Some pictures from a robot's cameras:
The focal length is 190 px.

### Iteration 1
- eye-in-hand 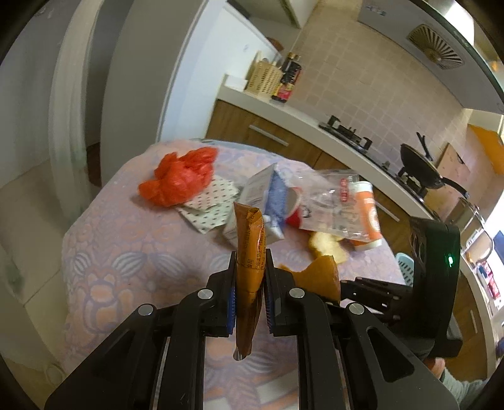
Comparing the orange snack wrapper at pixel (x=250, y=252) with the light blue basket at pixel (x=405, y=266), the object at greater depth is the light blue basket.
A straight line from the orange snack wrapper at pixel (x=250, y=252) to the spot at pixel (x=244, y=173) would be 11 in long.
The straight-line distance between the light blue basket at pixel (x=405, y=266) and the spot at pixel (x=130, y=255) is 33 in.
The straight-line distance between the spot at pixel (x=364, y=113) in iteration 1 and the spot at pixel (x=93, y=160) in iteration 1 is 75 in.
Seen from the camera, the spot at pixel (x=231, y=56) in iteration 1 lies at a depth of 19 in.

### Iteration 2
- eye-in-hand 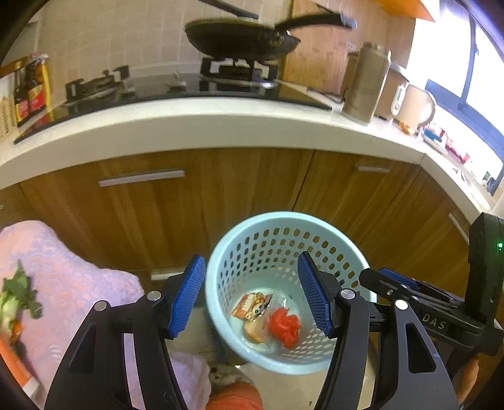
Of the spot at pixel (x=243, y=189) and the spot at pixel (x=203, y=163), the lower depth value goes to the spot at pixel (x=203, y=163).
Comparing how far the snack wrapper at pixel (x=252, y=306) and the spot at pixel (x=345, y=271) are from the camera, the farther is the snack wrapper at pixel (x=252, y=306).
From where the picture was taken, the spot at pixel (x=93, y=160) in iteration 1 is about 44 in away.
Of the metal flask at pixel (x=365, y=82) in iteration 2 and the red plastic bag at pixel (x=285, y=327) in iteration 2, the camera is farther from the red plastic bag.
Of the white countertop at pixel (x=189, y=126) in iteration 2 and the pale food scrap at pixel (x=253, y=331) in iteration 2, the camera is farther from the pale food scrap.
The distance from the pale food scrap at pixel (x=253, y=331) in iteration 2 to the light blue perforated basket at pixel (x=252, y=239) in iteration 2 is 9 in.
